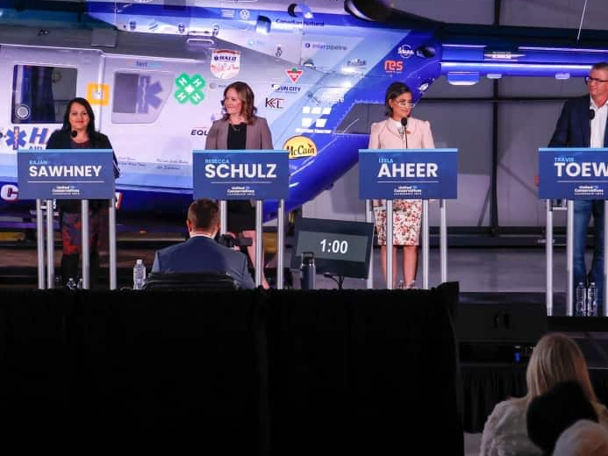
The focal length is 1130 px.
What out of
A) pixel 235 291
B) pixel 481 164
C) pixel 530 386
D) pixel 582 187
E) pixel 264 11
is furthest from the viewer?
pixel 481 164

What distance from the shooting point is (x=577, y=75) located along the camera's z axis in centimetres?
1154

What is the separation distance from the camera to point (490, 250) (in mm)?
15875

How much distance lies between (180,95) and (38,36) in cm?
151

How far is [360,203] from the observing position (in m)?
16.9

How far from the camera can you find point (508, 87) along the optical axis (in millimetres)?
16532

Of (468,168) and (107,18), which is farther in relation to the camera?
(468,168)

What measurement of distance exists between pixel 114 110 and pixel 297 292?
21.1ft

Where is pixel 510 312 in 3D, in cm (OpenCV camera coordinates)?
(126, 52, 696)

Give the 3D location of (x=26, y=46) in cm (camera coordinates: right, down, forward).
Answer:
(-270, -177, 1088)

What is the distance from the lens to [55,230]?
13.0 metres

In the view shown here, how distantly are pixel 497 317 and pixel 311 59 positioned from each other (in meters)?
4.74

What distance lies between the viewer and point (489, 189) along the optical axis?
1663 cm

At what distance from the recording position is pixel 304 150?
36.9ft

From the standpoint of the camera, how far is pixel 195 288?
5.39 m

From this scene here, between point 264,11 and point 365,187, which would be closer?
point 365,187

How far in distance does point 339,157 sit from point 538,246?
18.5 ft

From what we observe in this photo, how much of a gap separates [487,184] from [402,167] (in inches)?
362

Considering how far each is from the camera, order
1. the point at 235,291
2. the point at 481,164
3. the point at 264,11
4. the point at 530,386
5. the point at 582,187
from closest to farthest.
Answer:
the point at 530,386, the point at 235,291, the point at 582,187, the point at 264,11, the point at 481,164

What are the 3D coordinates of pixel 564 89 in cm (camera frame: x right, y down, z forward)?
(379, -201, 1655)

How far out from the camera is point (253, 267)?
8465 mm

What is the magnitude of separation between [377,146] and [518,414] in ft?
15.5

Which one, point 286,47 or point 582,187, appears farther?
point 286,47
